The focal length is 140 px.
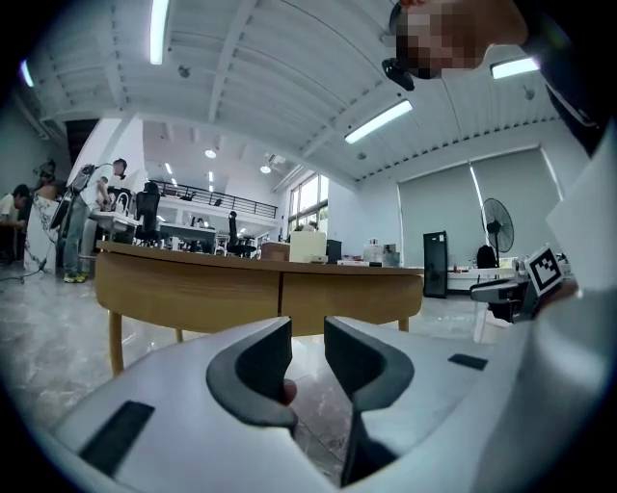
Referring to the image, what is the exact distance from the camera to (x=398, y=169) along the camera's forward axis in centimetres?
302.5

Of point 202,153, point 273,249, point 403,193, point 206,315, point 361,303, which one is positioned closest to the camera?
point 206,315

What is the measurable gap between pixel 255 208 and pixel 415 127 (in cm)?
671.0

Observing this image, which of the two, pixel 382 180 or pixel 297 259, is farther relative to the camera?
pixel 382 180

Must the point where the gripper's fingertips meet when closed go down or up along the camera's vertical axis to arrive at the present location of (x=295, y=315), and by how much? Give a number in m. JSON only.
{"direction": "down", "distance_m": 0.071}

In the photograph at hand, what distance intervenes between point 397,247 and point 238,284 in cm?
355.1

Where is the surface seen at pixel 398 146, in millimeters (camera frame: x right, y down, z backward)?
(1928, -2113, -2442)

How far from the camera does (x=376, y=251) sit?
0.446 metres

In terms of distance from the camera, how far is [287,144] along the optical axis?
2.692 m

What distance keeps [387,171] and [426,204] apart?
1.318 metres

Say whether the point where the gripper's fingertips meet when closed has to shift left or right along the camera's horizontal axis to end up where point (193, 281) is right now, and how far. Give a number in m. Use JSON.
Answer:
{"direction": "left", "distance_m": 0.199}

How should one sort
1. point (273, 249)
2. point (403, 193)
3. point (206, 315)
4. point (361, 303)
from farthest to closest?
1. point (403, 193)
2. point (273, 249)
3. point (361, 303)
4. point (206, 315)

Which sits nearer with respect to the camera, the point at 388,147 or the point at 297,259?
the point at 297,259

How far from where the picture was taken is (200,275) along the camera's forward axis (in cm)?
20.7

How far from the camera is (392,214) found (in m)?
3.187

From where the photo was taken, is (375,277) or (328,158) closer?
(375,277)

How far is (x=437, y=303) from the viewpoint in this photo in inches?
60.37

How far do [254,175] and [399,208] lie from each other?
657.3 cm

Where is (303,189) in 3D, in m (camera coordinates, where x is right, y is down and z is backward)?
(-0.221, -2.795, -6.859)

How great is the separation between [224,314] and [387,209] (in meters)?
3.888

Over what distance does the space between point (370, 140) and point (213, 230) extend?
3.238 m

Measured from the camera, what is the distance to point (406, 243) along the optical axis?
2984mm

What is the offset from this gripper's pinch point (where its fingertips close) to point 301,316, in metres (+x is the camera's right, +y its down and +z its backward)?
(-0.020, 0.074, -0.138)

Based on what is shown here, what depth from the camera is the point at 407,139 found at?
2.185 metres

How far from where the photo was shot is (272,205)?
7.228 metres

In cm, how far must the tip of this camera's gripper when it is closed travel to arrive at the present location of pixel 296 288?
14.1

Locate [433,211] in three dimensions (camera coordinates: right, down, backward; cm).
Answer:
(274.0, -76.0, -255.8)
